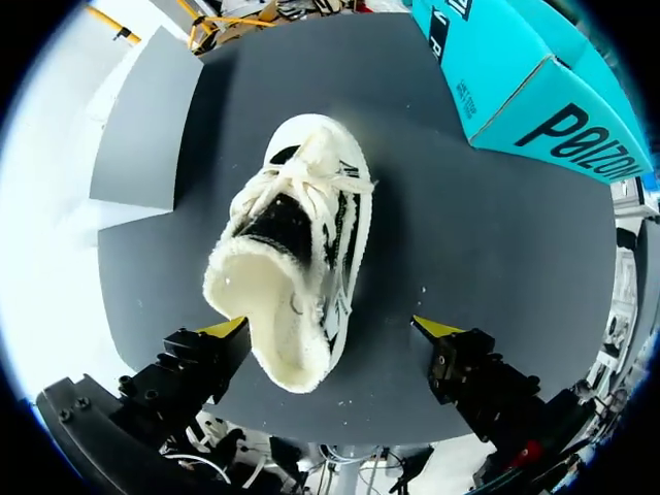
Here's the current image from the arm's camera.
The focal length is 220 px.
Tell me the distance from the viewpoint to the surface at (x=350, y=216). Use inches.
6.3 in
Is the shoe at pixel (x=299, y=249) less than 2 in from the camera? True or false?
false
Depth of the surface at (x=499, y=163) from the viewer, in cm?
17.9 cm
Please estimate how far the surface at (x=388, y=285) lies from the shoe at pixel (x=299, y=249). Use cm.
12.2 cm
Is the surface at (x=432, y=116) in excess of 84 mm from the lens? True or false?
true
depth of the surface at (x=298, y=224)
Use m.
0.122 m
